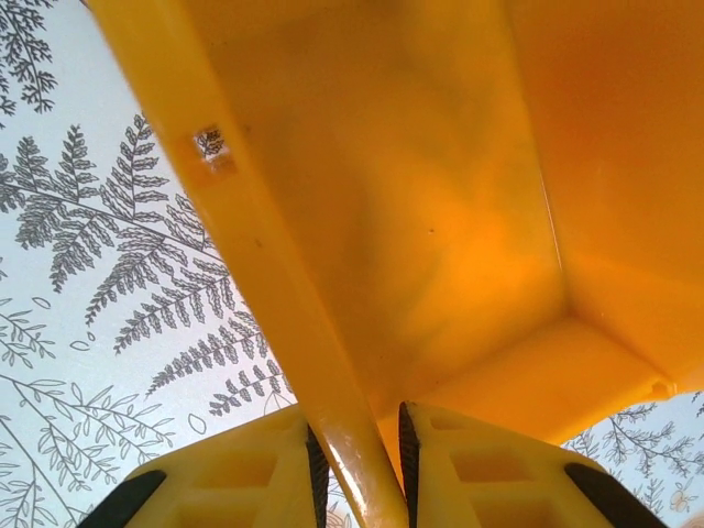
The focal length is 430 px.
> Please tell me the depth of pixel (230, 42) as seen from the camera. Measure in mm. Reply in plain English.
Seen from the camera, pixel (230, 42) lies at a depth of 119 mm.
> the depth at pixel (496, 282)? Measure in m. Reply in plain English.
Measured from the camera, pixel (496, 282) is 0.165 m away.
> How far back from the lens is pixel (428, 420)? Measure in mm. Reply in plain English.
Pixel (428, 420) appears at a camera distance of 79 mm.
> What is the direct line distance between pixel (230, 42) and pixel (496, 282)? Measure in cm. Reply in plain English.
distance from pixel (230, 42) to pixel (496, 282) is roughly 12.2 cm
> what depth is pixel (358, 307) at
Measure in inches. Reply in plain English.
Measured from the camera, pixel (358, 307) is 5.9 in away.
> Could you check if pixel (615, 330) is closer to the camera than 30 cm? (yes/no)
yes
